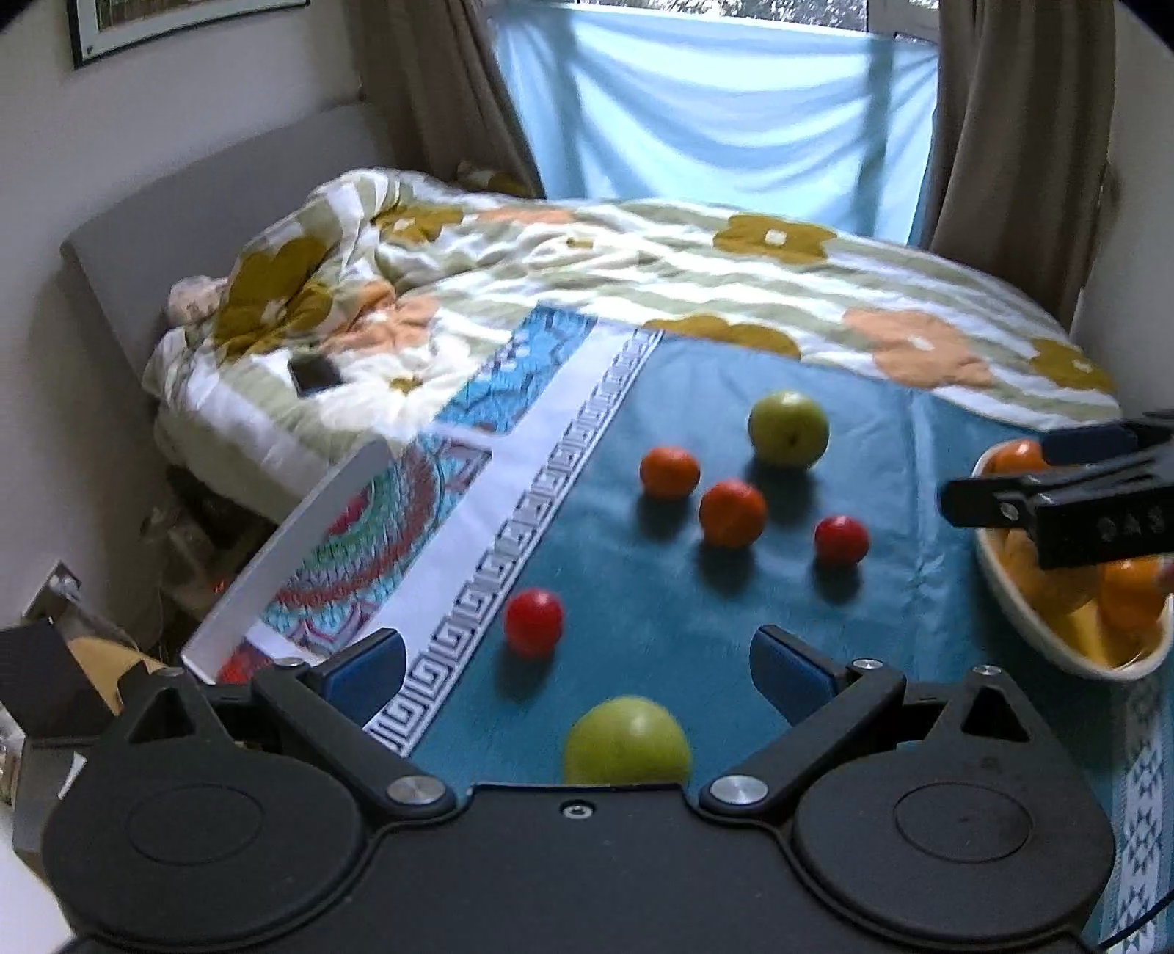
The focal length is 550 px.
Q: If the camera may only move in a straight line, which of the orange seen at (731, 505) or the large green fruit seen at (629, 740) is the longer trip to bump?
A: The orange.
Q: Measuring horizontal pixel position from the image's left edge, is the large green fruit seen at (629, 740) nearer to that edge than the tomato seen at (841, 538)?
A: Yes.
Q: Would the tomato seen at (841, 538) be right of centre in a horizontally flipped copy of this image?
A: No.
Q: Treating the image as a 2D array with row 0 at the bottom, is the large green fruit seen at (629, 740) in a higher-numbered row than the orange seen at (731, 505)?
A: No.
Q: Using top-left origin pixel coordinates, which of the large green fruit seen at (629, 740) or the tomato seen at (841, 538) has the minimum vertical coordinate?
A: The tomato.
